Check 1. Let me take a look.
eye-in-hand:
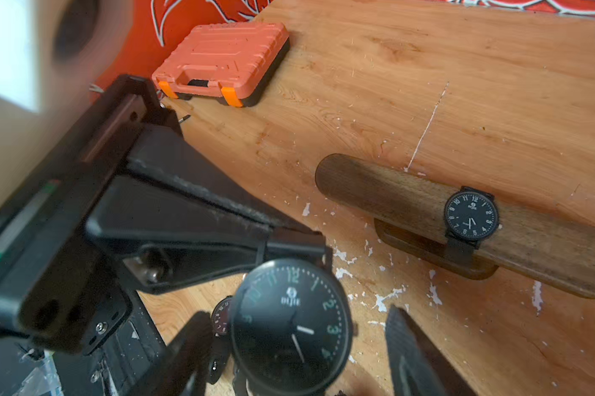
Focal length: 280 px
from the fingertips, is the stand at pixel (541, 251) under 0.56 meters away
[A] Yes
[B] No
A

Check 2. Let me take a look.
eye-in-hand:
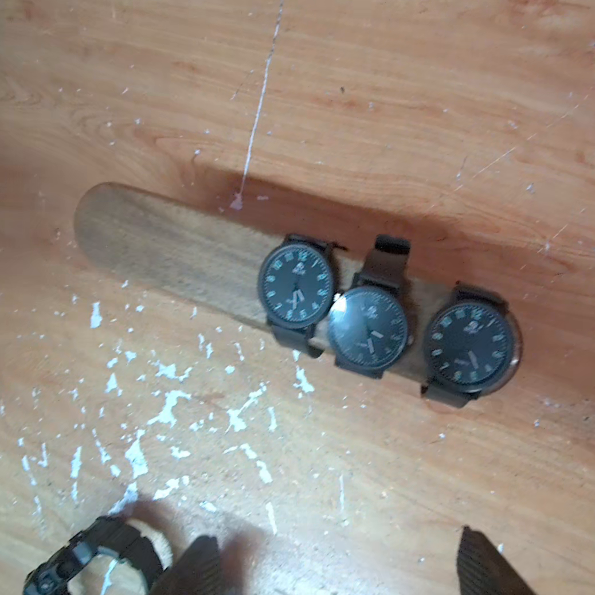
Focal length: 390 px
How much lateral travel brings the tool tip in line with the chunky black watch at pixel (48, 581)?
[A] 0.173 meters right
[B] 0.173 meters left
B

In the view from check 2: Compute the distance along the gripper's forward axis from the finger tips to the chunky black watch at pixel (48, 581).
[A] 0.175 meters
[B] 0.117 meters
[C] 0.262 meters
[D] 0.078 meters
D

